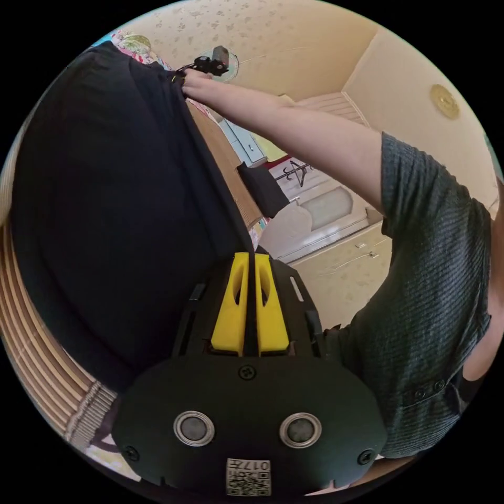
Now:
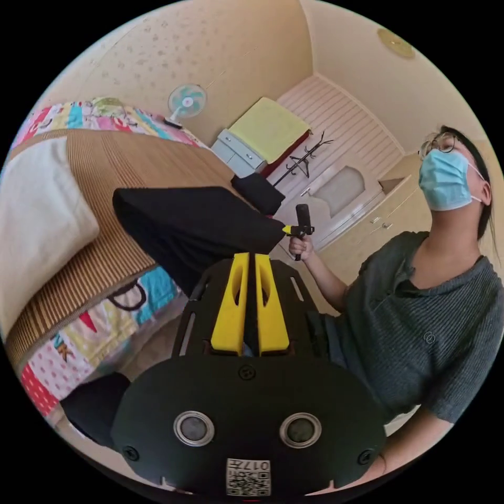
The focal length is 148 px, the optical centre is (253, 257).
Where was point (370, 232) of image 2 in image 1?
[354, 258]
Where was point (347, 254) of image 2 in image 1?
[328, 274]
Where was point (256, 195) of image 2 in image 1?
[262, 193]
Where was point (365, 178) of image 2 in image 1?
[354, 202]
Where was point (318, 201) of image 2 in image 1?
[303, 212]
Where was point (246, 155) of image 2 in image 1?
[248, 146]
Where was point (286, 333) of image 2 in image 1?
on the gripper
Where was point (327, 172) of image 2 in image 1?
[321, 186]
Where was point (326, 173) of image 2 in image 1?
[320, 187]
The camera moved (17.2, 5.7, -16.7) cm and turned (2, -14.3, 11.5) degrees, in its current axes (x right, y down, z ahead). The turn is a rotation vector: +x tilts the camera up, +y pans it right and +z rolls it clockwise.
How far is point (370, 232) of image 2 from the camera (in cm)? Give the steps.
Match in image 1: (354, 258)
Lens distortion: too large to triangulate
Depth ~ 128.4 cm
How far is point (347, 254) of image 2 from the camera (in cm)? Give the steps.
Match in image 1: (328, 274)
Lens distortion: too large to triangulate
Depth ~ 138.1 cm
